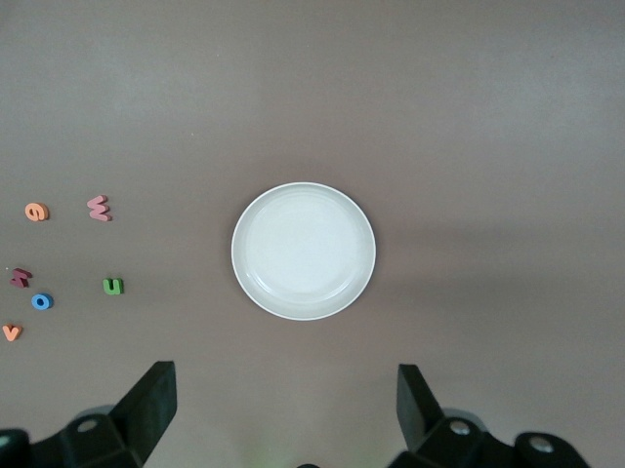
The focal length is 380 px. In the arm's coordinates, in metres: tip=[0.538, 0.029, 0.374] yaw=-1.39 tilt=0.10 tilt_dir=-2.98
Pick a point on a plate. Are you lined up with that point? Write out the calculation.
Plate: pixel (303, 239)
Spot straight below the gripper: (304, 221)
Gap right in the picture ≈ -0.003 m
Gap up in the picture ≈ -0.026 m
Picture right, in the arm's axes = (cos(yaw), sin(yaw)) = (cos(-1.39), sin(-1.39)) = (0.180, -0.984)
Picture up, in the arm's axes = (-sin(yaw), cos(yaw)) = (0.984, 0.180)
Move = gap right × picture right + gap up × picture up = -0.003 × (0.180, -0.984) + (-0.026) × (0.984, 0.180) = (-0.026, -0.002) m
Target = tip + move = (0.538, 0.029) + (-0.026, -0.002) = (0.512, 0.027) m
Distance to move = √((-0.026)² + (-0.002)²) = 0.026 m
Lined up (within 0.02 m)? 0.026 ≥ 0.02, so no
